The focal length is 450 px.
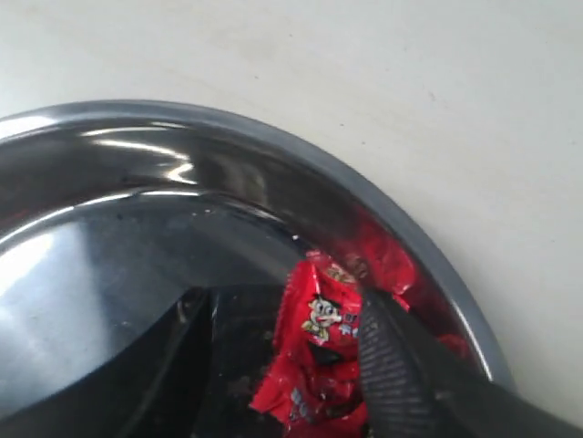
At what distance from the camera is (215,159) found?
0.502ft

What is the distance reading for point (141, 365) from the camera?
0.08m

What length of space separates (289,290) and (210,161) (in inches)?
2.03

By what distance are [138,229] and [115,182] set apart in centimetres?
1.9

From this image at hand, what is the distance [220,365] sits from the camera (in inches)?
6.21

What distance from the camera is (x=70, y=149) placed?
14.7cm

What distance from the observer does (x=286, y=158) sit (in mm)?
140

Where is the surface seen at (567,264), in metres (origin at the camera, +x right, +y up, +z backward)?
(0.110, -0.025, -0.179)

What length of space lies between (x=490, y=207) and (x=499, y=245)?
15mm

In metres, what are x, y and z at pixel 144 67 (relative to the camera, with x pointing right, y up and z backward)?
(-0.059, 0.054, -0.183)

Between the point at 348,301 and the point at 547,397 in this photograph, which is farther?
the point at 547,397

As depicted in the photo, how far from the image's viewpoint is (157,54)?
0.606ft

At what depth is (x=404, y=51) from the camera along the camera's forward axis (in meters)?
0.19

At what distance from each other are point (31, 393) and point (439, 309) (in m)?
0.14

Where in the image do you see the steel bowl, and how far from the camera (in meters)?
(273, 137), 0.139 meters

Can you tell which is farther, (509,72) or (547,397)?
(509,72)

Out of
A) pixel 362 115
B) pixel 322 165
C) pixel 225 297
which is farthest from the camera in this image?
pixel 362 115

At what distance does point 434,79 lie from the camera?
0.19m
